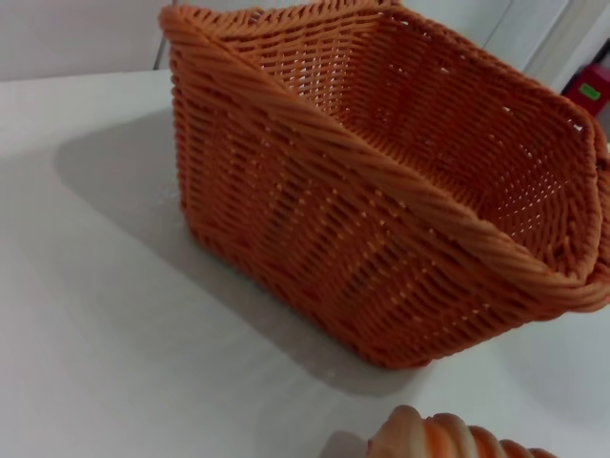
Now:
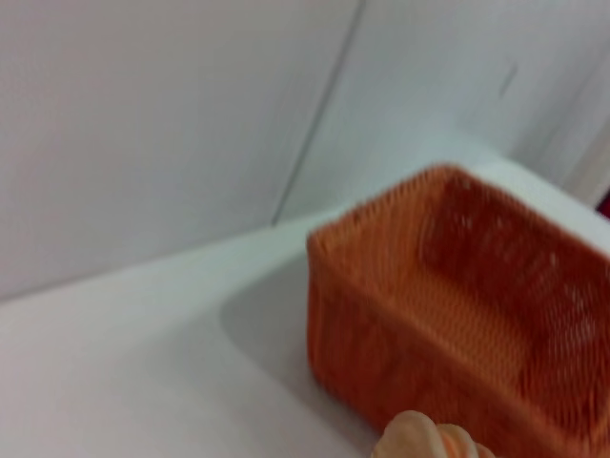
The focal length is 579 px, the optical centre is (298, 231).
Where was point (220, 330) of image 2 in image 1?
[56, 178]
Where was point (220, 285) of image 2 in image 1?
[65, 127]
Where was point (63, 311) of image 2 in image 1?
out of view
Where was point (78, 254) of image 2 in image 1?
out of view
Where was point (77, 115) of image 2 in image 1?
out of view
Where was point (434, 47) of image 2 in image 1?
out of view
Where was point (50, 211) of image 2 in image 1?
out of view
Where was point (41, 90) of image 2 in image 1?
out of view
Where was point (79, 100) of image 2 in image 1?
out of view
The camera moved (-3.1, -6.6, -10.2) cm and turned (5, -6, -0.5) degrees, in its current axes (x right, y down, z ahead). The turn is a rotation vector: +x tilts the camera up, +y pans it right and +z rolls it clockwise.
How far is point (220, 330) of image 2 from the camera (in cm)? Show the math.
Same point in image 1: (56, 178)
Lens distortion: small
Without the rotation = (56, 178) rotated by (-5, 6, 0.5) degrees = (126, 228)
Shift in y = 228 − 330 = -102 px
Pixels from centre = 228 − 231 = -3 px
Depth = (focal length × move down − pixels from centre × move ahead) ÷ shift = (579 × (-6.6) − (-3) × (-10.2)) ÷ (-102) = (-3821.4 − 30.6) ÷ (-102) = -3852 ÷ (-102) = 37.8 cm
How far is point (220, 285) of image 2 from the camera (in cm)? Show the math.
Same point in image 1: (65, 127)
Lens distortion: small
Without the rotation = (65, 127) rotated by (-5, 6, 0.5) degrees = (136, 180)
Shift in y = 180 − 285 = -105 px
Pixels from centre = 180 − 231 = -51 px
Depth = (focal length × move down − pixels from centre × move ahead) ÷ shift = (579 × (-6.6) − (-51) × (-10.2)) ÷ (-105) = (-3821.4 − 520.2) ÷ (-105) = -4341.6 ÷ (-105) = 41.3 cm
